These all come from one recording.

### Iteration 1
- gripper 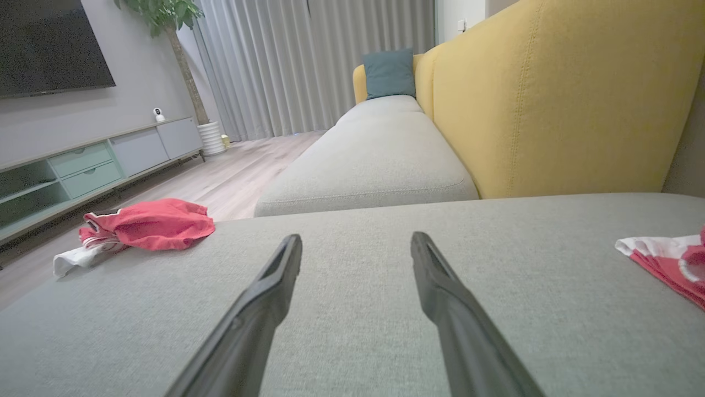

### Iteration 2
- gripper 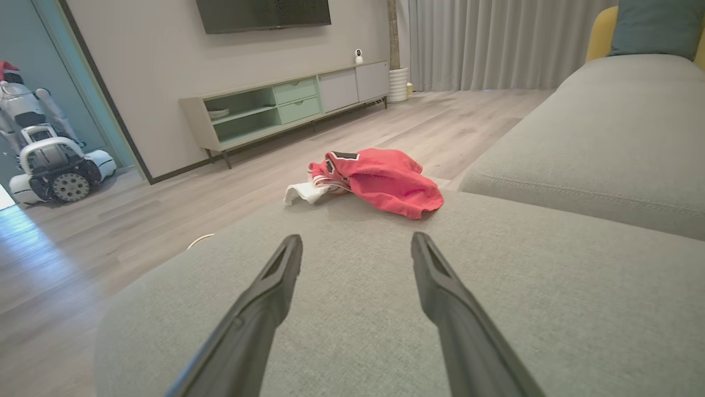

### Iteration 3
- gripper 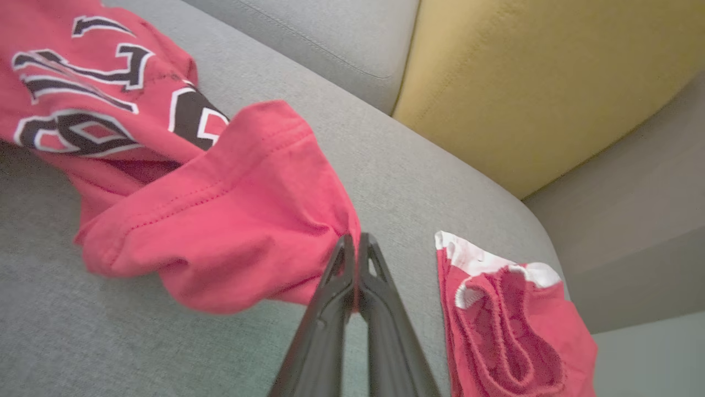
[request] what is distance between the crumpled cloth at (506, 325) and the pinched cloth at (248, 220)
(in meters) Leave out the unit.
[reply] 0.205
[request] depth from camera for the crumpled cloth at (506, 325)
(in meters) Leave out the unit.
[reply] 0.207
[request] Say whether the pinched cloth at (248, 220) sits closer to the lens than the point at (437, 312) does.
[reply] Yes
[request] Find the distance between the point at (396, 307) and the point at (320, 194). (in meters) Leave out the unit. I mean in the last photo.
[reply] 0.055
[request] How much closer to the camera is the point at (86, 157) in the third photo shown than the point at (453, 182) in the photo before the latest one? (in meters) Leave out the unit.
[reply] 1.155
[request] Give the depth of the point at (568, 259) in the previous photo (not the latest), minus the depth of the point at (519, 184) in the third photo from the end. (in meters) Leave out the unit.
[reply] -0.273
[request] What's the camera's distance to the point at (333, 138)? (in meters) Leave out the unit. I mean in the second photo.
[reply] 2.302
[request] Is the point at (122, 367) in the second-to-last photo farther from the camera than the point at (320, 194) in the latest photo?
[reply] Yes
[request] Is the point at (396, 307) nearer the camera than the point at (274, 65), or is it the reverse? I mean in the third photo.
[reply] point at (396, 307)
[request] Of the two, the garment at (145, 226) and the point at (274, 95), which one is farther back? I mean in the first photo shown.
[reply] point at (274, 95)
